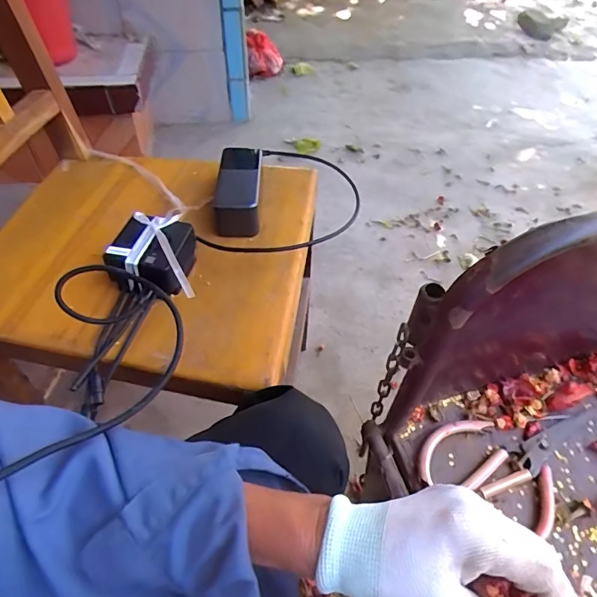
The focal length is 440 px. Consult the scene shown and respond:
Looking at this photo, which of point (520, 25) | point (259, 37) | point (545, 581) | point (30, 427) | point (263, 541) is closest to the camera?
point (545, 581)

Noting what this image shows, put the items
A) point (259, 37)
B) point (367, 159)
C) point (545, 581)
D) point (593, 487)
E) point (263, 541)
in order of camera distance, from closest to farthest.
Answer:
point (545, 581) < point (263, 541) < point (593, 487) < point (367, 159) < point (259, 37)

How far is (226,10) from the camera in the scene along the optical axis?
1.307 metres

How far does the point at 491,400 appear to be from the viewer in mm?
423

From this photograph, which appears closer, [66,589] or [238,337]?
[66,589]

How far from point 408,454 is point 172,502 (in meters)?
0.207

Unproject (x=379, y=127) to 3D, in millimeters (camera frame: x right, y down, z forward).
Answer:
(289, -611, 1583)

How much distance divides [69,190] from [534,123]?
1623 millimetres

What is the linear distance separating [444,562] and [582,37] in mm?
2716

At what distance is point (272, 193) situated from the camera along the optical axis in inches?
24.68

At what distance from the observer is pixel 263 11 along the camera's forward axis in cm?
205.3

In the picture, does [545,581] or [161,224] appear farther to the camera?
[161,224]

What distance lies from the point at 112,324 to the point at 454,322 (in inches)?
12.66

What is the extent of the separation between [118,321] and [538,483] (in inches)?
16.28

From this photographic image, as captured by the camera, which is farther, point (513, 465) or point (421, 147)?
point (421, 147)

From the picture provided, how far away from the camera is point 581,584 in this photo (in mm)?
332

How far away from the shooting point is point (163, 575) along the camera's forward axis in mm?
284

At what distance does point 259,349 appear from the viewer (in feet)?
1.486

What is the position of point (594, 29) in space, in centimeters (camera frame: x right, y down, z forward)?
(148.7, -135.1, 221.9)

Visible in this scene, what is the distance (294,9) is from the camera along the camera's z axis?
87.60 inches

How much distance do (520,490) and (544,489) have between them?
0.018 metres

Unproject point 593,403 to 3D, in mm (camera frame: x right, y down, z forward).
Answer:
(288, 103, 432)

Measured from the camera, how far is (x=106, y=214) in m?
0.602
